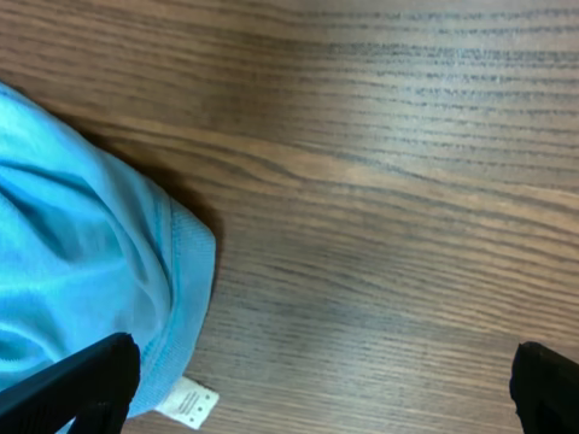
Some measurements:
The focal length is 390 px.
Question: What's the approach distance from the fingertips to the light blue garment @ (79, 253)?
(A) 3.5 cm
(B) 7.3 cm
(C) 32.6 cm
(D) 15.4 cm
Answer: (B) 7.3 cm

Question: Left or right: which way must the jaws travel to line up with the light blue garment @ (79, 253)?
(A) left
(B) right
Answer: (A) left

